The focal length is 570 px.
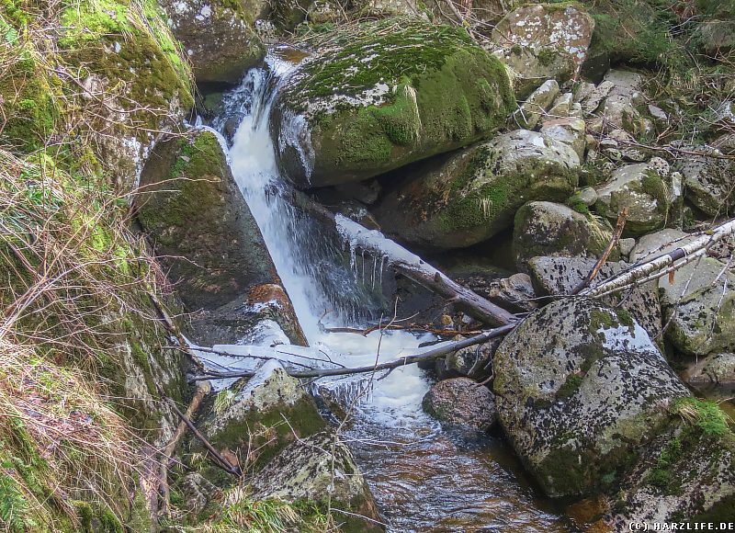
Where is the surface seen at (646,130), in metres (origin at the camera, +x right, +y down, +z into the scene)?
(3.89, -1.89, 7.97)

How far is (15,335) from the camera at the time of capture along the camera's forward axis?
88.0 inches

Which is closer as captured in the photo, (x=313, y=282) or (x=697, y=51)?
(x=313, y=282)

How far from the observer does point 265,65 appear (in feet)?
22.1

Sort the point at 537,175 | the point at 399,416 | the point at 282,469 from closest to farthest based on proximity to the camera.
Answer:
1. the point at 282,469
2. the point at 399,416
3. the point at 537,175

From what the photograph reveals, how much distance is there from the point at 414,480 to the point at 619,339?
1.78 m

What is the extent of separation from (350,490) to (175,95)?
344 cm

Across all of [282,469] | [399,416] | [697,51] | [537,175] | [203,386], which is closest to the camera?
[282,469]

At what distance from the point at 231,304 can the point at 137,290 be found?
168 centimetres

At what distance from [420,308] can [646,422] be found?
2979 millimetres

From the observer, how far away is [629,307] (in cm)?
508

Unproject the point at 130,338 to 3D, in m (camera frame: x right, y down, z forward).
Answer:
(-1.34, 0.41, 3.21)

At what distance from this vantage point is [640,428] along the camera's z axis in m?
3.68

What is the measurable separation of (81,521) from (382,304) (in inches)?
180

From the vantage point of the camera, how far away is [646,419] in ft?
12.1

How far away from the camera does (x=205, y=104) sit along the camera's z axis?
6.23 meters

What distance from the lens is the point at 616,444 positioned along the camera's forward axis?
12.0ft

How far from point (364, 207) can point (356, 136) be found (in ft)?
4.25

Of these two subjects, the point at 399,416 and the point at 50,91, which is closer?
the point at 50,91

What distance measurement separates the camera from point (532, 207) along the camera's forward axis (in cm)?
603

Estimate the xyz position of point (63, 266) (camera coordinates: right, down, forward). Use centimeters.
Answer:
(-141, 0, 265)

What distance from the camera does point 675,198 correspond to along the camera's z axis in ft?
22.6

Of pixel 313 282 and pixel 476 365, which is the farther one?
pixel 313 282
